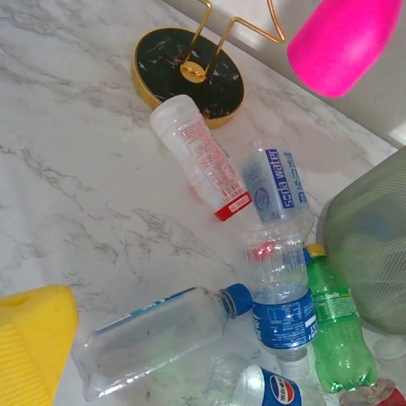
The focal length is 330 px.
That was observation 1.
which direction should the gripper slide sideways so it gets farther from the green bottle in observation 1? left
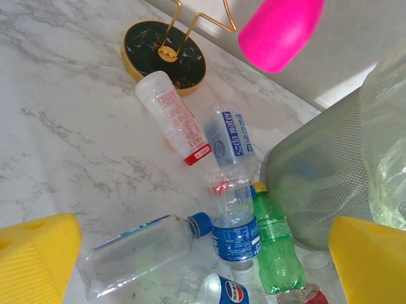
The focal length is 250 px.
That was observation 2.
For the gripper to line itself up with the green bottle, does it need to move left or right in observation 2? right
